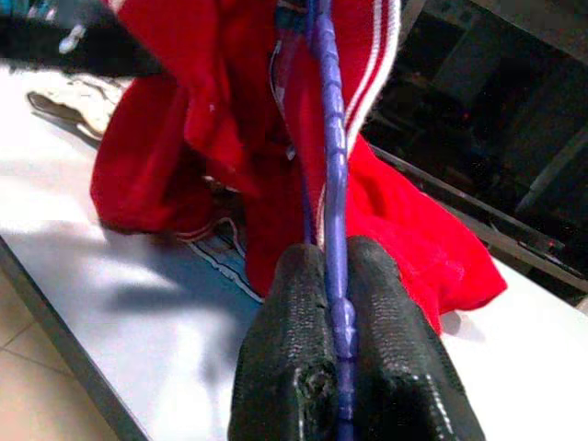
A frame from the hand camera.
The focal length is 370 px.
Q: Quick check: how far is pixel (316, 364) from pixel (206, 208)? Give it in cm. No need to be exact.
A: 22 centimeters
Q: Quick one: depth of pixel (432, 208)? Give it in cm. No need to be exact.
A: 32 centimeters
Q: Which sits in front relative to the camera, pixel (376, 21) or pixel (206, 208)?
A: pixel (376, 21)
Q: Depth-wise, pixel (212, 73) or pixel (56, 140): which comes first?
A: pixel (212, 73)
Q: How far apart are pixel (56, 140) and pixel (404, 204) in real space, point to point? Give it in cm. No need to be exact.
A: 28 centimeters
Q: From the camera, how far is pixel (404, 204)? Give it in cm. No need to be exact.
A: 28 centimeters
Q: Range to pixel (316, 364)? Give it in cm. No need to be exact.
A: 6 centimeters
